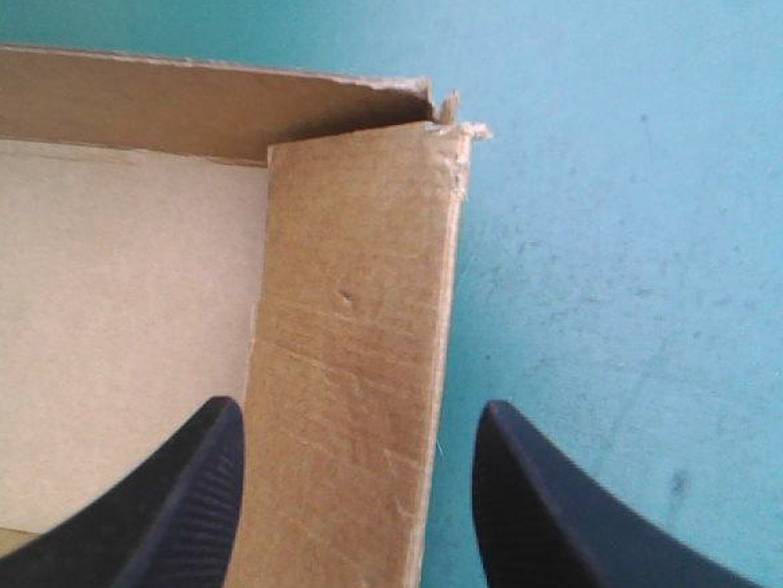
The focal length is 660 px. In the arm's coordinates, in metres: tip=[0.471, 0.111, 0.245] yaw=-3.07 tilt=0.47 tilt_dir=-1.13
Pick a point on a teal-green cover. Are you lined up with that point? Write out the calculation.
Teal-green cover: at (622, 222)
Spot straight below the gripper: (420, 376)
Offset right in the image ≈ 0.081 m
Offset up in the image ≈ 0.065 m
Image right, in the arm's axes = (cos(yaw), sin(yaw)) = (cos(-3.07), sin(-3.07)) = (-0.997, -0.072)
Image up, in the arm's axes = (-sin(yaw), cos(yaw)) = (0.072, -0.997)
Move = offset right × image right + offset up × image up = 0.081 × (-0.997, -0.072) + 0.065 × (0.072, -0.997) = (-0.076, -0.071) m
Goal = tip + move = (0.471, 0.111) + (-0.076, -0.071) = (0.395, 0.040) m
Length of the move = √((-0.076)² + (-0.071)²) = 0.104 m
Lined up (within 0.02 m)? 0.104 ≥ 0.02, so no
